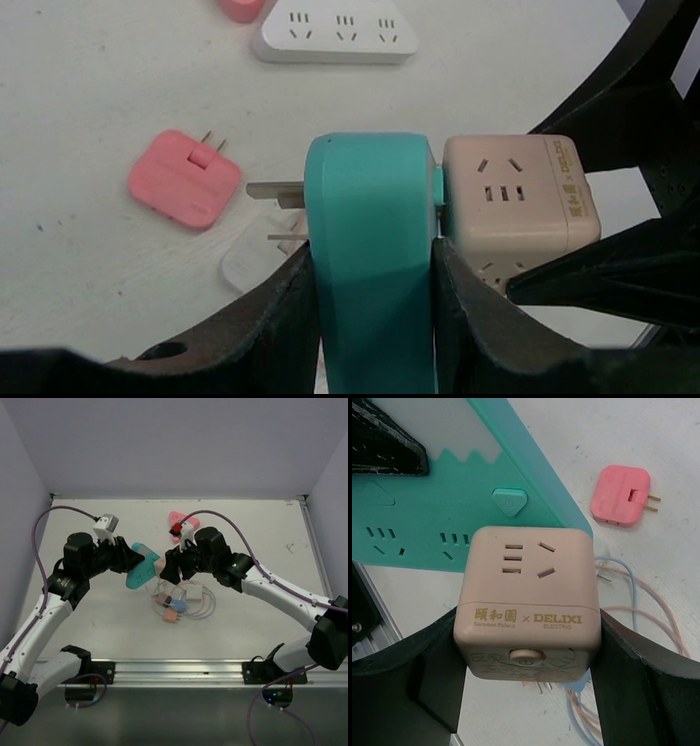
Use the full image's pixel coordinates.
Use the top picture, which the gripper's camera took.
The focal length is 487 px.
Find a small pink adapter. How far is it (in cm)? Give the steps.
Location: (184, 178)
Edge pixels: (148, 150), (227, 201)
Apparent size = √((227 - 148)² + (201 - 150)²) = 94 px
Physical size ≈ 6.3 cm
Depth = focal length · physical size / apparent size = 487 · 6.3 / 94 = 32.6 cm
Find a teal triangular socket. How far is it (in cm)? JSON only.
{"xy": [374, 358], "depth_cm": 12.9}
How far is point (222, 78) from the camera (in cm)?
39.0
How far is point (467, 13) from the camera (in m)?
0.550
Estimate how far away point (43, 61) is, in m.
0.332
